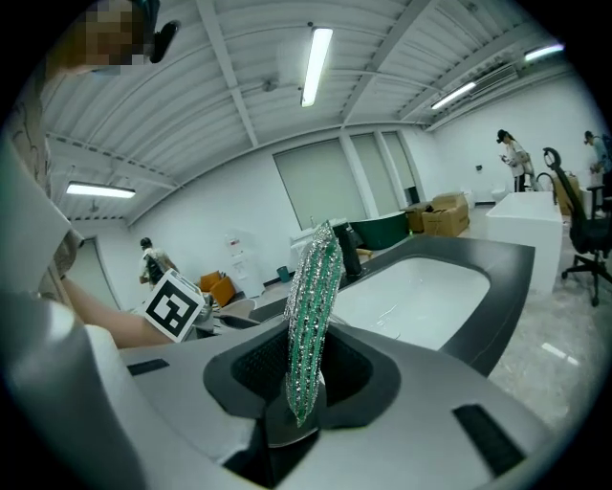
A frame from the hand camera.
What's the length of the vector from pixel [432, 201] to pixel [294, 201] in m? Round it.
roughly 2.8 meters
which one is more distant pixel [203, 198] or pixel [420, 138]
pixel [420, 138]
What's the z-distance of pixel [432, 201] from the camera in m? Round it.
roughly 2.2 meters
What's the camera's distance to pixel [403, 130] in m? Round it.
roughly 2.9 meters
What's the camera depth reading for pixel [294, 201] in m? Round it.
roughly 2.9 meters
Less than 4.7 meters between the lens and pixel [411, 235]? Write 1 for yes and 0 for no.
1
